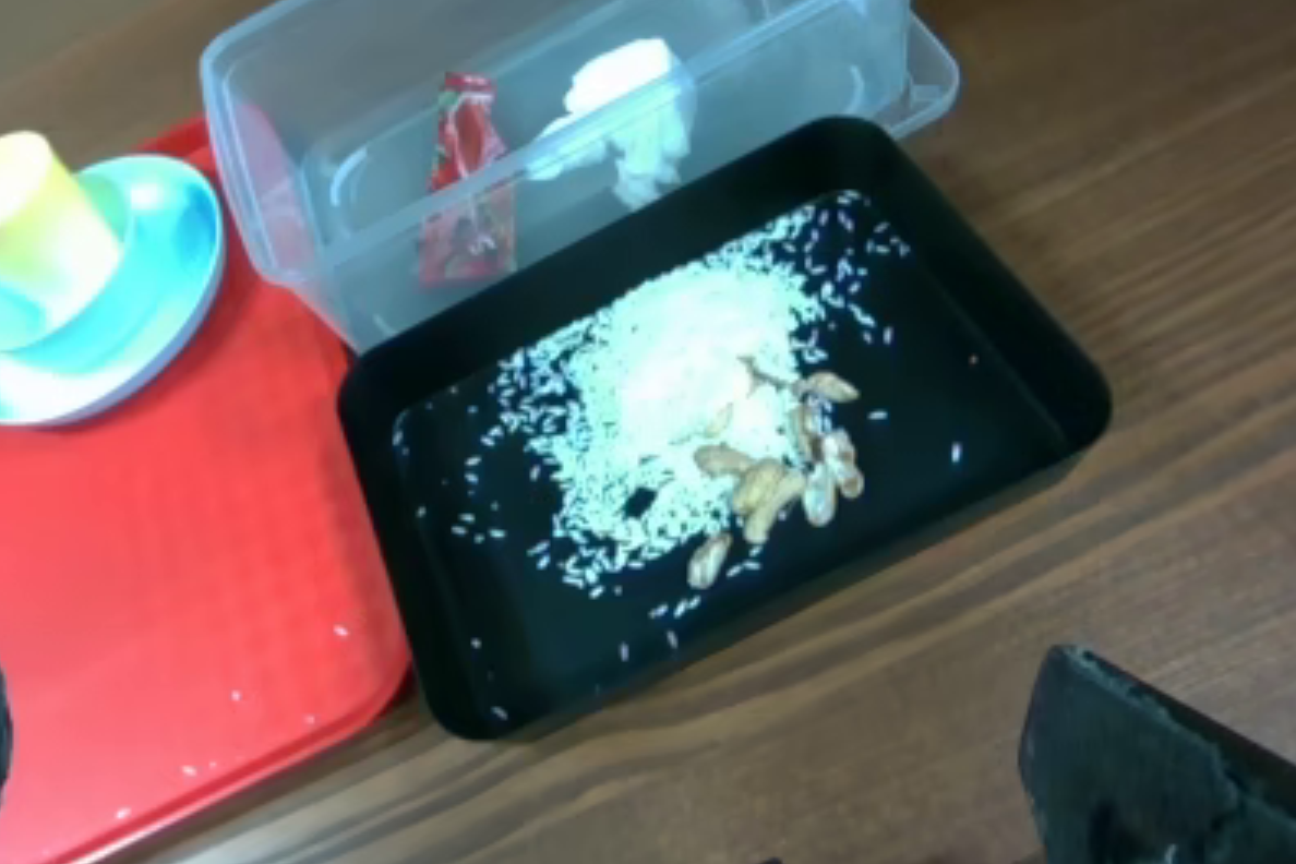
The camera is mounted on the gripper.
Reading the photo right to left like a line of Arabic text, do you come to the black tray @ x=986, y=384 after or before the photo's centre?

before

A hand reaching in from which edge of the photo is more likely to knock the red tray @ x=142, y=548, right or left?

left

